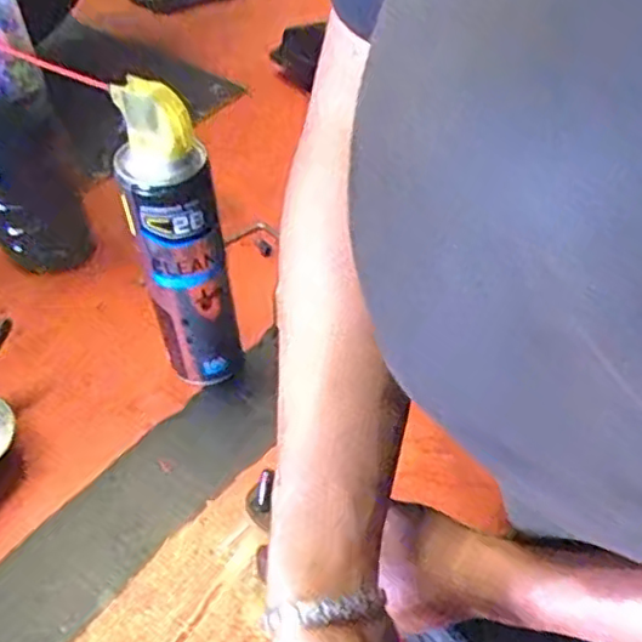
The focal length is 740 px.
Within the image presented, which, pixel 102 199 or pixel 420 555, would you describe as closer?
pixel 420 555

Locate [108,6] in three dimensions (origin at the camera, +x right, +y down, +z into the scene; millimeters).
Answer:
(-309, -450, 1220)

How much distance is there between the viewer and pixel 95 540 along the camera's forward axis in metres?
0.537

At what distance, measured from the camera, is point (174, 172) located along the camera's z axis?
0.532m

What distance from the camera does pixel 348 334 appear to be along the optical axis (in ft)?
1.140

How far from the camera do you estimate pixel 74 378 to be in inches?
25.86

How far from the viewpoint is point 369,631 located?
0.316 metres

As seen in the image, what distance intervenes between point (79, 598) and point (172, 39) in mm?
929

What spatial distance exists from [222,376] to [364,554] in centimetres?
34.7

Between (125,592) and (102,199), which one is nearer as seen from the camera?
(125,592)

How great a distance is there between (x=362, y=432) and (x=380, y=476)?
0.93 inches

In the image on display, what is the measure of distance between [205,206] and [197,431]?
0.584 feet

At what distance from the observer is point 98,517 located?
551 mm

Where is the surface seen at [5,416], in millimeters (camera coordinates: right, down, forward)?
(-245, 79, 590)

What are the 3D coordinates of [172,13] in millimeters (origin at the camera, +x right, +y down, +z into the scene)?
(-216, -444, 1222)

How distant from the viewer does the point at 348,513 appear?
0.332 m

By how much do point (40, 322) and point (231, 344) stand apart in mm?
198

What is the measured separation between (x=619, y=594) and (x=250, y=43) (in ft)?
3.802

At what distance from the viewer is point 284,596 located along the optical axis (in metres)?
0.313

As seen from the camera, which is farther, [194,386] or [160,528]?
[194,386]

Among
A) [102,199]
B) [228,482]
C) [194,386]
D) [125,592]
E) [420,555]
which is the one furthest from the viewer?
[102,199]

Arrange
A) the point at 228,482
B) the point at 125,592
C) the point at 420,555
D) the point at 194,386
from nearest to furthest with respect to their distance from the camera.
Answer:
the point at 420,555 → the point at 125,592 → the point at 228,482 → the point at 194,386

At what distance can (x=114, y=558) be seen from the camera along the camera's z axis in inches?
20.71
